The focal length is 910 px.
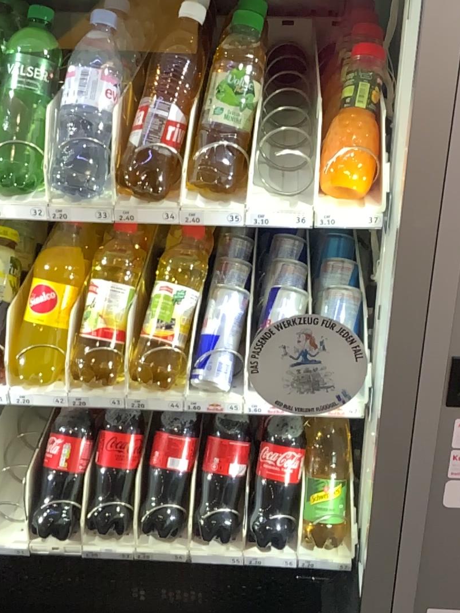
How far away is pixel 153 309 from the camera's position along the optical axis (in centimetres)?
120

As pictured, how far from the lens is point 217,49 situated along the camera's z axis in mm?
1121

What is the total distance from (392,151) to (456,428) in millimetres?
321

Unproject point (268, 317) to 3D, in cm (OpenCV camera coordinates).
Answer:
(4, 1, 106)

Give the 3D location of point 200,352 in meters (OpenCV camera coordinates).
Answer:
(-0.04, 0.06, 1.19)

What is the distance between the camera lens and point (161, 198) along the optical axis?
1.07m

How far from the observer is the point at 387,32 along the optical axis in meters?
1.22

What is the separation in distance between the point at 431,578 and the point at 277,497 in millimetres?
325

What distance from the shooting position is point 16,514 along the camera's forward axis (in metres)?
1.39

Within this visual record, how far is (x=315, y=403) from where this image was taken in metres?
1.01

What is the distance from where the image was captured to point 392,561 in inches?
42.7

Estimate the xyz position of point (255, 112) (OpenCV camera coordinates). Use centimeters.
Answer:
(3, -23, 109)

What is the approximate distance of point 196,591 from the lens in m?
1.84

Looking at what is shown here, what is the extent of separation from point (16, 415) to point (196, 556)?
13.7 inches

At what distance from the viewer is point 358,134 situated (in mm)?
1094

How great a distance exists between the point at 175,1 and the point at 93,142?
200mm
